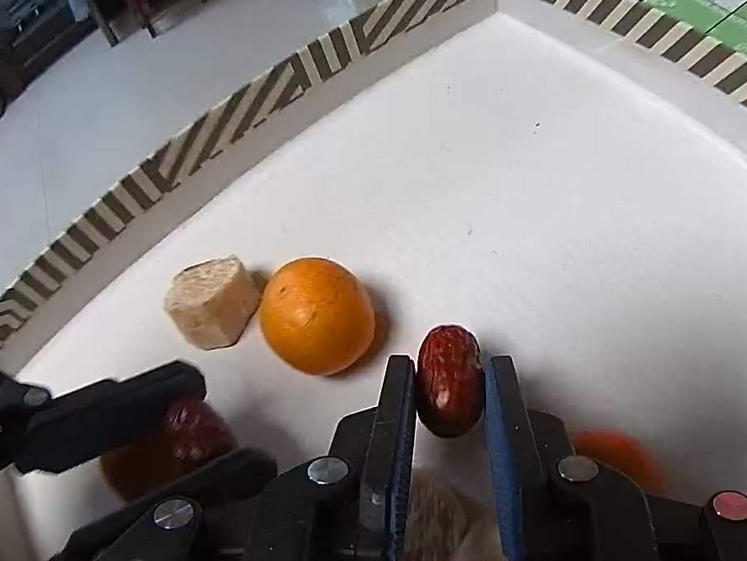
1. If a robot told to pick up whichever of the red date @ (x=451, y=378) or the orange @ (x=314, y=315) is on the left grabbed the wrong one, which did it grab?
the red date
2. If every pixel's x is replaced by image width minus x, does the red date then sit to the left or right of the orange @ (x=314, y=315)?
left
